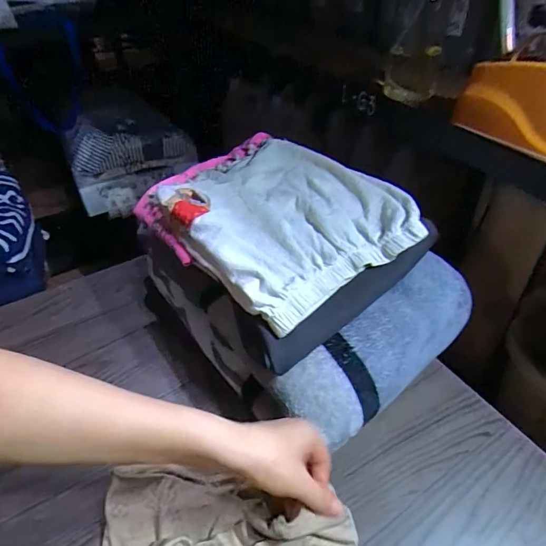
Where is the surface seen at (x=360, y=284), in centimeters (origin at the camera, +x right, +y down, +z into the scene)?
(10.2, 1.3, 48.2)

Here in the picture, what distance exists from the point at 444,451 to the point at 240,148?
0.521 meters

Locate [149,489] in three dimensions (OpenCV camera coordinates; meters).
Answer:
(-0.133, 0.233, 0.443)

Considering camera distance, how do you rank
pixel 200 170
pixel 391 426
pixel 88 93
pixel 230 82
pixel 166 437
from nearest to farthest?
pixel 166 437 → pixel 391 426 → pixel 200 170 → pixel 230 82 → pixel 88 93

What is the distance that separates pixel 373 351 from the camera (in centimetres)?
46.3

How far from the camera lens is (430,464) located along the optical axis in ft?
1.552

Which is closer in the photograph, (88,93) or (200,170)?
(200,170)

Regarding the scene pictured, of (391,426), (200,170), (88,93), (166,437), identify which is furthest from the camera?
(88,93)

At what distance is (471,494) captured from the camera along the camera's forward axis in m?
0.446

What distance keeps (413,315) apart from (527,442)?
0.643ft

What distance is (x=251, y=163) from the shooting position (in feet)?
2.001

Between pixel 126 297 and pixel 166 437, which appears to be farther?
pixel 126 297

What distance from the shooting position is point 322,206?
1.782 ft

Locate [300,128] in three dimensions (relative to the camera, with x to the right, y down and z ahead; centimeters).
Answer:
(7.7, -39.9, 114.3)

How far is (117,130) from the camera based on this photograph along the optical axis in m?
1.192

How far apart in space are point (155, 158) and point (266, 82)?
40.6cm

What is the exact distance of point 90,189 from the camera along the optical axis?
3.801 feet

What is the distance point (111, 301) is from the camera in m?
0.688

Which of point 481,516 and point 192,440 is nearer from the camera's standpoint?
point 192,440

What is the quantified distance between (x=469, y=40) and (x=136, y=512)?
816 millimetres

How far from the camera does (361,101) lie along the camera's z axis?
1.955 feet

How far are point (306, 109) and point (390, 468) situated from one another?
88.7 cm

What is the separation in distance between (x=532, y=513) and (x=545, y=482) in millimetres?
41
